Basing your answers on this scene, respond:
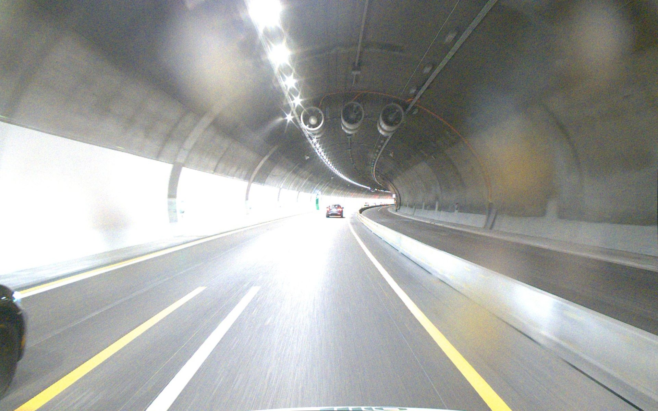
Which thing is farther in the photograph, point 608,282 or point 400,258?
point 400,258

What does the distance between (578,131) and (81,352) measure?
19455 mm

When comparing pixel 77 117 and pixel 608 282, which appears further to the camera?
pixel 77 117

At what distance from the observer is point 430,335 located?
661 centimetres

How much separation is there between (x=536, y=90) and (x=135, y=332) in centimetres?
1871

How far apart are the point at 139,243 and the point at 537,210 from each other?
17934 mm

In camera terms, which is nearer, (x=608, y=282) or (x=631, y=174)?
(x=608, y=282)

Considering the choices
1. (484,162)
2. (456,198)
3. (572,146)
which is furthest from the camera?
(456,198)

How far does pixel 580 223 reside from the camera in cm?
2154

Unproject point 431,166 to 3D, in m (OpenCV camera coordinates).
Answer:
(8.99, -3.09, 50.98)

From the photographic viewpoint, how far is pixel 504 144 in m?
28.8

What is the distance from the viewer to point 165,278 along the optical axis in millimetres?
11247

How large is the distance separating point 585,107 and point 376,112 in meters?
23.2

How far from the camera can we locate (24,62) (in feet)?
36.4

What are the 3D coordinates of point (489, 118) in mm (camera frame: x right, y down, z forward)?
(7825, -4018, 27947)

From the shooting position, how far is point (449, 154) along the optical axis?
40746 mm

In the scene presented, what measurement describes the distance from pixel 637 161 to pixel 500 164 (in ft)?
44.0

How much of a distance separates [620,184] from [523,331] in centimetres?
1439

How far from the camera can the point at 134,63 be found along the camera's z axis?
15155 millimetres

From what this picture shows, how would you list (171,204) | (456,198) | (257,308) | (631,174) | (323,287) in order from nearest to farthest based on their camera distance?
(257,308)
(323,287)
(631,174)
(171,204)
(456,198)

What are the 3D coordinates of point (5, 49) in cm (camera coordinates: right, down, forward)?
(-614, -271, 1033)

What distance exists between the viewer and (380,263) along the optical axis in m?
14.1

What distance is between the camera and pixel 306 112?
35434 millimetres
